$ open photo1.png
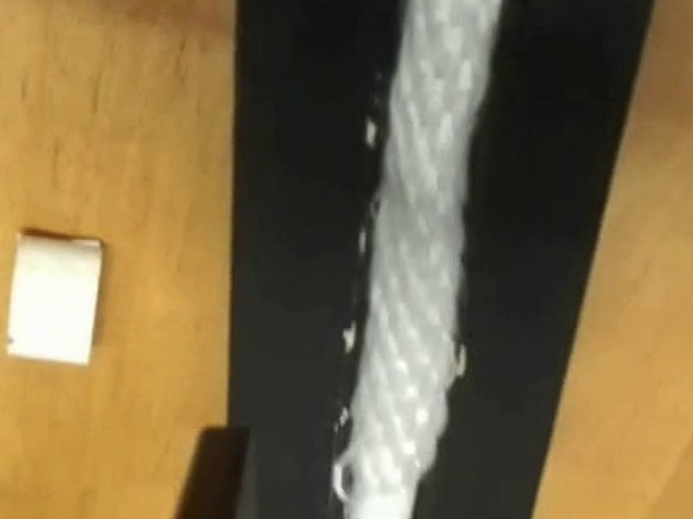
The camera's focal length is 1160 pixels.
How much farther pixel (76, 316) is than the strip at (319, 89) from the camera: 8 cm.
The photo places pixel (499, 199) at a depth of 21 cm.
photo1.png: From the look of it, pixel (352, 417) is 24 cm from the camera.
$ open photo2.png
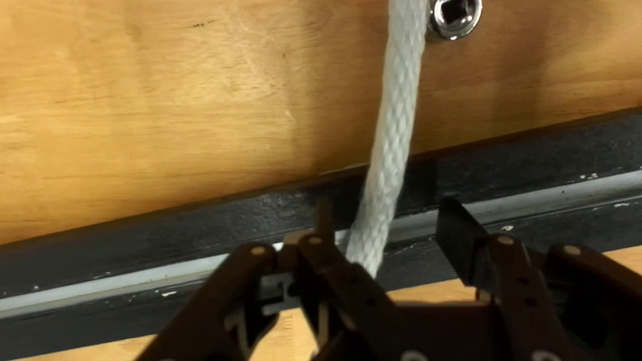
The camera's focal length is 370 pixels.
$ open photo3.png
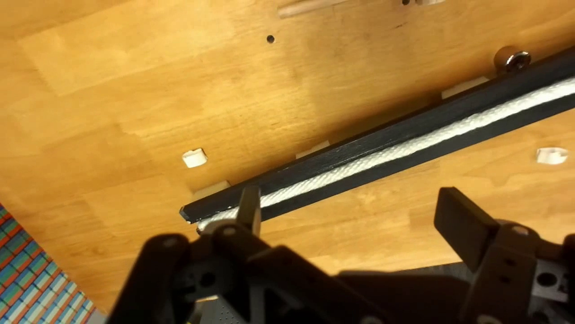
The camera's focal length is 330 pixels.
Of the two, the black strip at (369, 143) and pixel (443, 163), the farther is pixel (443, 163).
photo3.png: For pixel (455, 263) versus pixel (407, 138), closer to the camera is pixel (407, 138).
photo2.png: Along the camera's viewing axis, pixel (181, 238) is 19 cm out.
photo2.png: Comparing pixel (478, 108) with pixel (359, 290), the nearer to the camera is pixel (359, 290).
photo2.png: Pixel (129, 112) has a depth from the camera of 23 cm.
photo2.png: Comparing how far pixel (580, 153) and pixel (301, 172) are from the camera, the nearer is pixel (580, 153).
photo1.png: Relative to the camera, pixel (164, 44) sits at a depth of 26 cm.
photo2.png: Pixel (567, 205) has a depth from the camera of 19 cm.
